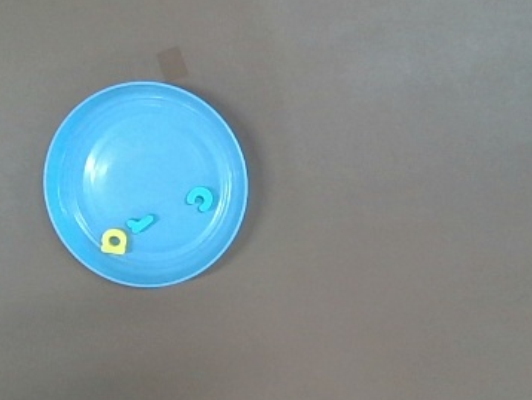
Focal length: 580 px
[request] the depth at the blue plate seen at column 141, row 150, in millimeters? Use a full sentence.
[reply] The distance between the lens and the blue plate seen at column 141, row 150 is 566 mm.
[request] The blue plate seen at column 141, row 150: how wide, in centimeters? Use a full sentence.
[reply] Side to side, the width of the blue plate seen at column 141, row 150 is about 19.6 cm.
